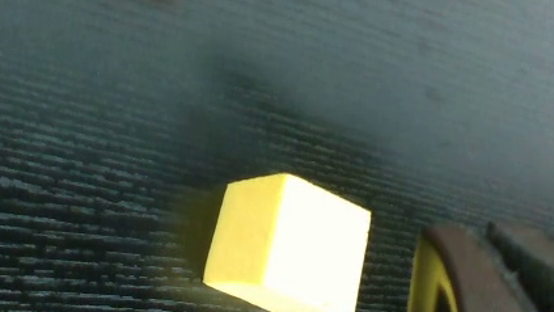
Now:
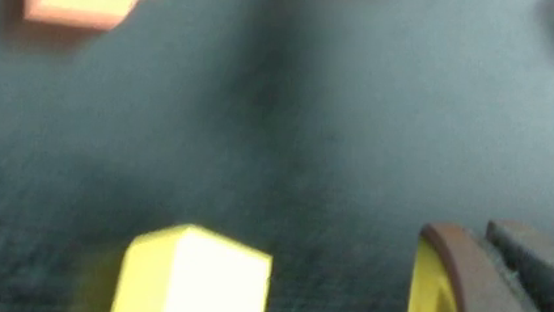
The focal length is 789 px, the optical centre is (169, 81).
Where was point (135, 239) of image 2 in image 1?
[234, 181]
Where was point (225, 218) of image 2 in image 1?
[323, 168]
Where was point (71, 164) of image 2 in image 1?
[172, 103]
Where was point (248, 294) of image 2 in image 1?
[350, 240]
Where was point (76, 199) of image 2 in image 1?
[176, 139]
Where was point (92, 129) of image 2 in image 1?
[193, 70]
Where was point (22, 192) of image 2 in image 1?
[125, 127]
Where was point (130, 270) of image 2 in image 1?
[229, 210]
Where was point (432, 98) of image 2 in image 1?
[537, 63]
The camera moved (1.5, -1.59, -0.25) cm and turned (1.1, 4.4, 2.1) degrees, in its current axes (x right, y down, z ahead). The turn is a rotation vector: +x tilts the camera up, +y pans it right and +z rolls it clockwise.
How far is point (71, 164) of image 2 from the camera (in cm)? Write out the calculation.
Match in image 1: (172, 103)
Lens distortion: small
With the camera's turn undone = (172, 103) rotated by (-1.1, -4.4, -2.1) degrees = (112, 119)
Disparity in y = 119 - 164 = -45 px
Pixels from centre = 119 - 81 = 38 px
Depth = (focal length * move down - pixels from centre * move ahead) / disparity = (789 * (-1.59) - 38 * (-0.25)) / (-45) = (-1254.51 - (-9.5)) / (-45) = -1245.01 / (-45) = 27.7 cm
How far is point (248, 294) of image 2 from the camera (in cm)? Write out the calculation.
Match in image 1: (350, 240)
Lens distortion: small
With the camera's turn undone = (350, 240) rotated by (-1.1, -4.4, -2.1) degrees = (294, 248)
Disparity in x = 294 - 248 = 46 px
Pixels from centre = 294 - 169 = 125 px
Depth = (focal length * move right - pixels from centre * move ahead) / disparity = (789 * 1.5 - 125 * (-0.25)) / 46 = (1183.5 - (-31.25)) / 46 = 1214.75 / 46 = 26.4 cm
